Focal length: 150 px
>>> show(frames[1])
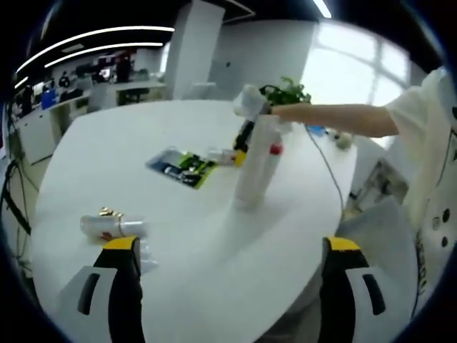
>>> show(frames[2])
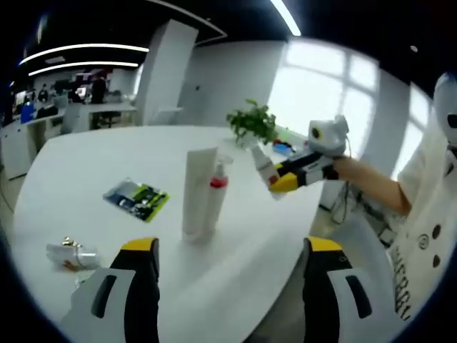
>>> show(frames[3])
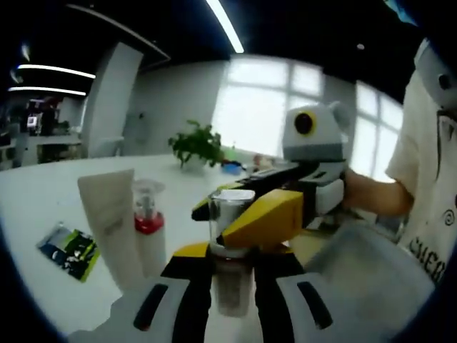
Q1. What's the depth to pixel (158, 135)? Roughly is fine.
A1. ~272 cm

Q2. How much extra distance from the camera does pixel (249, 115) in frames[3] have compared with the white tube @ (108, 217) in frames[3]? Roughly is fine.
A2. ~221 cm

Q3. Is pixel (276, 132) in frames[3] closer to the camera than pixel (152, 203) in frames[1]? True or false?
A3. false

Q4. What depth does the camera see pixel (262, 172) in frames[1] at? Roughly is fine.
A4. ~27 cm

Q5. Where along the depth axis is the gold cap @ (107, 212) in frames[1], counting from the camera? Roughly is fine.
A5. ~21 cm

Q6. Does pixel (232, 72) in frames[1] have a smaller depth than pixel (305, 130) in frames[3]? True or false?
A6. false

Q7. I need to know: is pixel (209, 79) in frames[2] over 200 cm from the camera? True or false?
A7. true

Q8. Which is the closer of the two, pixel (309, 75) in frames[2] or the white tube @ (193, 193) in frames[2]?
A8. the white tube @ (193, 193) in frames[2]

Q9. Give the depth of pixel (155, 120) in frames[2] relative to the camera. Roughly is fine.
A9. ~110 cm

